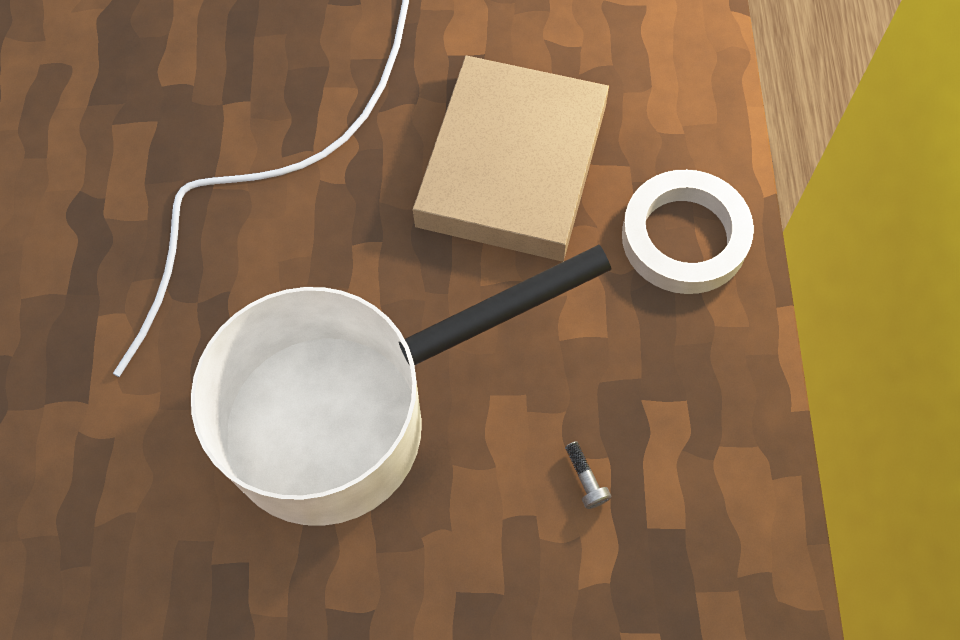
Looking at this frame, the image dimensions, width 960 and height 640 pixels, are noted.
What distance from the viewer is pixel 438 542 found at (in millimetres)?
837

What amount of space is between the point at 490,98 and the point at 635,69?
0.155 metres

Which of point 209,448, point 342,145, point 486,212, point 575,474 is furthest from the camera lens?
point 342,145

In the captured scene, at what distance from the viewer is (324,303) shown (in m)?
0.843

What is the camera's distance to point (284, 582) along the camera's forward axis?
826 mm

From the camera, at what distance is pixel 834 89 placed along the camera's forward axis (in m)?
2.138

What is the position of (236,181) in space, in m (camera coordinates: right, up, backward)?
(-0.225, 0.128, -0.972)

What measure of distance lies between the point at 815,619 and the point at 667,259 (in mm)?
315

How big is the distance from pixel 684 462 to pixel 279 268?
1.283 feet

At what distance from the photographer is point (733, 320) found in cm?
91.0

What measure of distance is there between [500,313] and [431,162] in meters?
0.205

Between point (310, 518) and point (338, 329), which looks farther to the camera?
point (338, 329)

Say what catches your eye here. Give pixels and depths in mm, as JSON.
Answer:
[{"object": "box", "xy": [511, 158], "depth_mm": 941}]

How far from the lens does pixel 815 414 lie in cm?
146.4

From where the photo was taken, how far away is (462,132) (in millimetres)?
953

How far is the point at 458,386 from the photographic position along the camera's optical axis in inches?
35.04

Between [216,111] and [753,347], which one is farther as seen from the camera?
[216,111]

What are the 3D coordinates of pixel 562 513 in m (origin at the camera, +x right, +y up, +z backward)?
(0.066, -0.156, -0.844)
